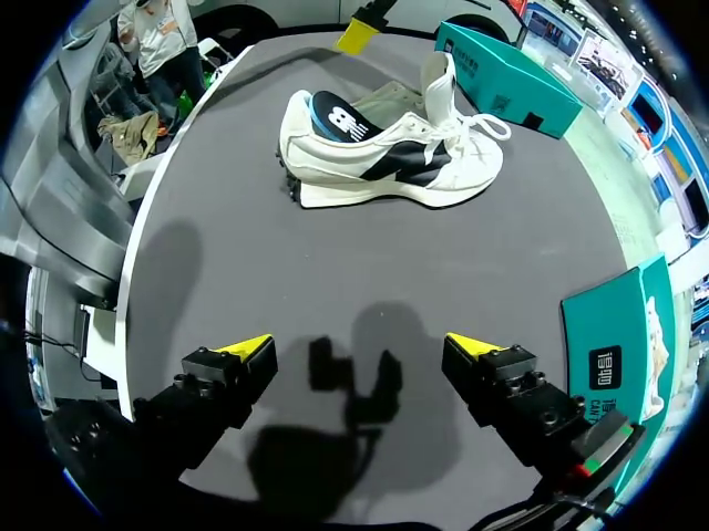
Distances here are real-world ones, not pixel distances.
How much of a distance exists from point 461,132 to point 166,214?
40.8cm

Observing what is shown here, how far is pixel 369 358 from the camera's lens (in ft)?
0.685

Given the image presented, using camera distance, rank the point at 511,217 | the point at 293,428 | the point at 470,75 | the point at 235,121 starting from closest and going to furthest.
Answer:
the point at 293,428 → the point at 511,217 → the point at 235,121 → the point at 470,75

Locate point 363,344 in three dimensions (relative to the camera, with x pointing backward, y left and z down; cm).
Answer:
(-21.4, -0.4, 8.7)

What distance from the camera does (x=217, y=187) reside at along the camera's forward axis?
0.913 ft

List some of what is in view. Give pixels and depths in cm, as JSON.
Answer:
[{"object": "shoe", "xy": [389, 155], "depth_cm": 20.6}]

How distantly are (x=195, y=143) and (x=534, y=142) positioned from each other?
703mm

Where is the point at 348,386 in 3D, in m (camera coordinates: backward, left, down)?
(-0.197, 0.011, 0.125)

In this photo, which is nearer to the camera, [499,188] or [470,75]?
[499,188]

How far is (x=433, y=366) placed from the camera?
0.680 ft

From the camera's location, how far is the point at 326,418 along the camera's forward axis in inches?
7.22

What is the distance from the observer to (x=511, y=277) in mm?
248

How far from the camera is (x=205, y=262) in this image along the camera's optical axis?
0.236 m

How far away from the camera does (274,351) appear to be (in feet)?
0.341

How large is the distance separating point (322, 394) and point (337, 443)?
0.056 meters

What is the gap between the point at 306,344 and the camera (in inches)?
8.31

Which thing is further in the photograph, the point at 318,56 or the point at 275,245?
the point at 318,56

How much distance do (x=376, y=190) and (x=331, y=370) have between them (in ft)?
0.647
